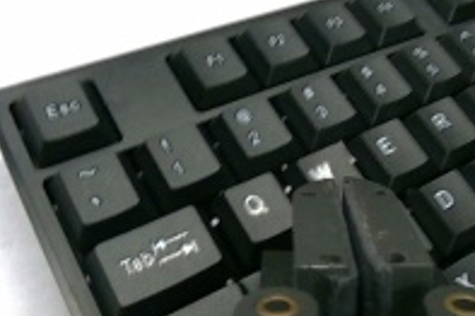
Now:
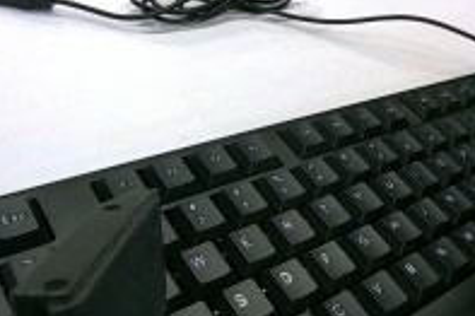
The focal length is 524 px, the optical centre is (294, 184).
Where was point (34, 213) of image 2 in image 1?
[92, 102]
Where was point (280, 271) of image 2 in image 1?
[436, 189]
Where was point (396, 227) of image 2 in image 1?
out of view
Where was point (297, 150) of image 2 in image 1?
[444, 12]
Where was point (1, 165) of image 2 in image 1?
[46, 32]
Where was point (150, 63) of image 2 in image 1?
out of view
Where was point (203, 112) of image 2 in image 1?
out of view
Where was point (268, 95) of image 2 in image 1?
out of view
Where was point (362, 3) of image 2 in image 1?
out of view
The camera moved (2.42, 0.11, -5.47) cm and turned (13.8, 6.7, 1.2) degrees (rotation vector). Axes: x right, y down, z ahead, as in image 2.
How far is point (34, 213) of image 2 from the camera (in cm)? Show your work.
In image 1: (92, 102)
Lens distortion: small
With the camera's turn undone = (92, 102) rotated by (-13.8, -6.7, -1.2) degrees = (19, 233)
Shift in y = 233 - 213 = 20 px
Pixels from centre = 233 - 184 = 49 px
Depth = (focal length * move down - pixels from centre * move ahead) / shift = (524 * 0.11 - 49 * (-5.47)) / 20 = (57.64 - (-268.03)) / 20 = 325.67 / 20 = 16.3 cm
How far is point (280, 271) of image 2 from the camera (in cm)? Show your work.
In image 1: (436, 189)
Lens distortion: small
With the camera's turn undone = (436, 189) rotated by (-13.8, -6.7, -1.2) degrees = (376, 314)
Shift in x = 376 - 280 = 96 px
Pixels from centre = 376 - 294 = 82 px
Depth = (focal length * move right - pixels from centre * move ahead) / shift = (524 * 2.42 - 82 * (-5.47)) / 96 = (1268.08 - (-448.54)) / 96 = 1716.62 / 96 = 17.9 cm
